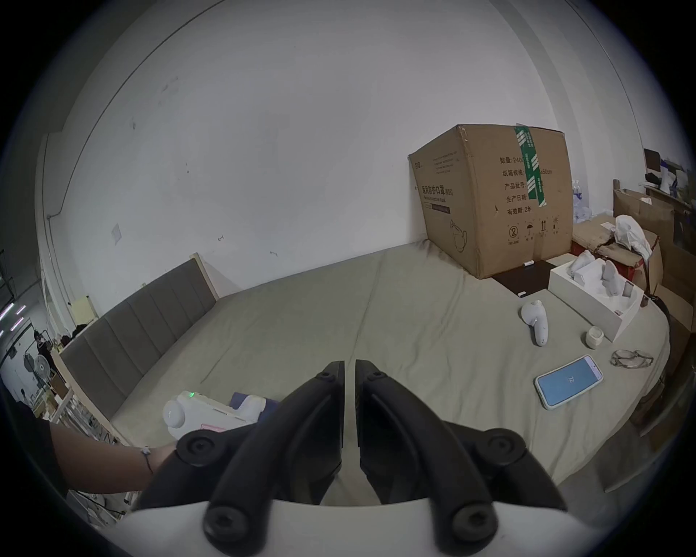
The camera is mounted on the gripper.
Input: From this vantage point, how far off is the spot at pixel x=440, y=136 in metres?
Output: 0.556
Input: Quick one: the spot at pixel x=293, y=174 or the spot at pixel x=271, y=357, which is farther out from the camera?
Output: spot at pixel x=293, y=174
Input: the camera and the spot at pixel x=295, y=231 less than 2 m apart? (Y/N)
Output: Y.
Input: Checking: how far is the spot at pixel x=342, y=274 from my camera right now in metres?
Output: 0.994
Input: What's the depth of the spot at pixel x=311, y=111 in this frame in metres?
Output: 0.894
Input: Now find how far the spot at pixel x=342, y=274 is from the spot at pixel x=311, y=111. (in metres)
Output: 0.937
